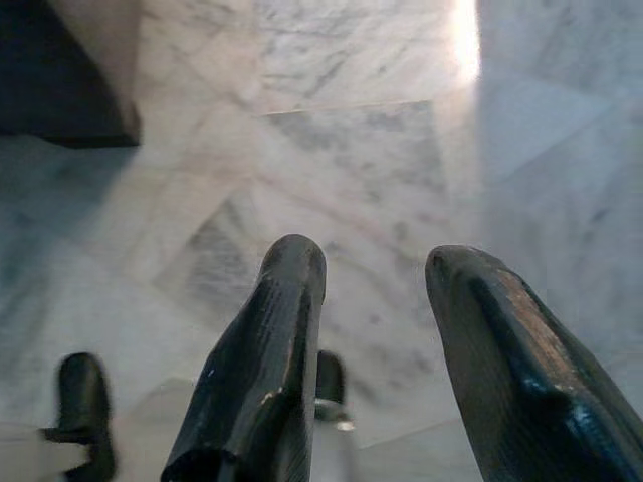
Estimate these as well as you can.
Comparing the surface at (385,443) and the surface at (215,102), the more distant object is the surface at (215,102).
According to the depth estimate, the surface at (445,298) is eighty-eight millimetres from the camera.
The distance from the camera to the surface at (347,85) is seven hundred ten millimetres.
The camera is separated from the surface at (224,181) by six hundred seventy-seven millimetres.
